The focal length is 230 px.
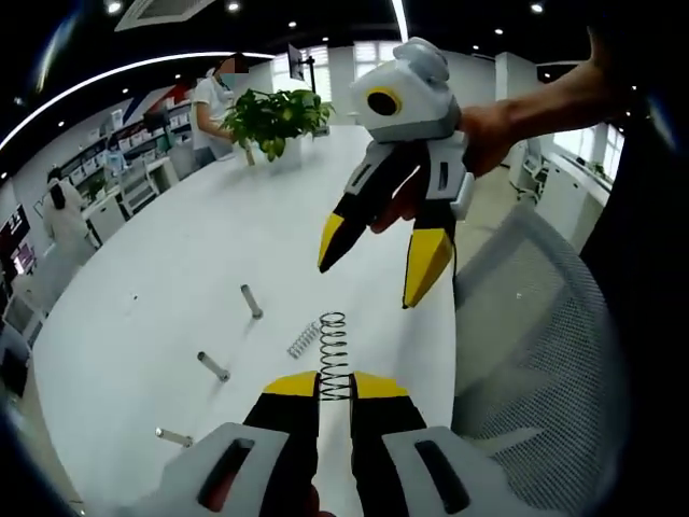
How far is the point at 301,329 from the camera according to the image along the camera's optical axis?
0.286m

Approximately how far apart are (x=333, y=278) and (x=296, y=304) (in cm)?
7.0

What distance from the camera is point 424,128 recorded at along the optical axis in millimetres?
136

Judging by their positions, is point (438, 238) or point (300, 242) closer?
point (438, 238)

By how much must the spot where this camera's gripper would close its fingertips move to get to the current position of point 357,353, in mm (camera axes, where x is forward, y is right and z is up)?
(141, 19, -42)

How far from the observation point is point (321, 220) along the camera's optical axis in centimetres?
47.7

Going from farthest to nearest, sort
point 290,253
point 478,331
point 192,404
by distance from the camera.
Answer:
point 290,253 → point 478,331 → point 192,404

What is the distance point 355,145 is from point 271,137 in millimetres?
492

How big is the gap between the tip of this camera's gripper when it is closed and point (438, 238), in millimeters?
93

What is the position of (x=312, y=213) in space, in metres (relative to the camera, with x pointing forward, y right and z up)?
(0.500, -0.059, 0.125)

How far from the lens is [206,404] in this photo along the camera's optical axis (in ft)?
0.672

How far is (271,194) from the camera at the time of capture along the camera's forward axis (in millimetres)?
605

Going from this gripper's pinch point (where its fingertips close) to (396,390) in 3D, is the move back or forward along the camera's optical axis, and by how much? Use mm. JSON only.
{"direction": "back", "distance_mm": 34}

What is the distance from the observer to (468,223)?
6.079ft

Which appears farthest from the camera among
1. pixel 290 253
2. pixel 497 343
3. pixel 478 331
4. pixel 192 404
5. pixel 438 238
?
pixel 290 253

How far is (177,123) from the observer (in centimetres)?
340.2

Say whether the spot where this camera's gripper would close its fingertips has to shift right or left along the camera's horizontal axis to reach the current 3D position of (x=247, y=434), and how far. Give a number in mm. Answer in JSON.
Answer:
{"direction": "left", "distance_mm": 30}

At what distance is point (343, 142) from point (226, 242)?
907 millimetres

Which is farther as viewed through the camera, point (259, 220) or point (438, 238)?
point (259, 220)

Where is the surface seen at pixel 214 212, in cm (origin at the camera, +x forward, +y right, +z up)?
(56.2, -35.1, 15.9)

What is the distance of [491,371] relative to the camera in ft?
0.744

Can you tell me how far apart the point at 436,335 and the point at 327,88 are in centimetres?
599.5

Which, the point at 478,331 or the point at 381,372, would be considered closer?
the point at 381,372

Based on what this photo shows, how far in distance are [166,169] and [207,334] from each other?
121.07 inches

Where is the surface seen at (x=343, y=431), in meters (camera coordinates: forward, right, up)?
(0.189, 0.005, -0.165)

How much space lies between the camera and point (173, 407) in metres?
0.194

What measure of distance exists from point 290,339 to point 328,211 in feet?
1.044
